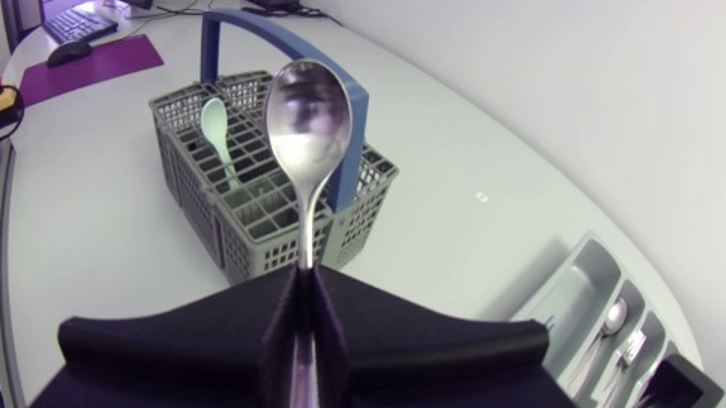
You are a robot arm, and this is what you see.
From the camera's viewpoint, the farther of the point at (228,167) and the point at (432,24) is the point at (432,24).
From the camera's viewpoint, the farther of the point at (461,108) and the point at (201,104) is the point at (461,108).
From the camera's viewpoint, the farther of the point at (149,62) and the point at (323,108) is the point at (149,62).
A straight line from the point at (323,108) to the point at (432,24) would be 0.767 m long.
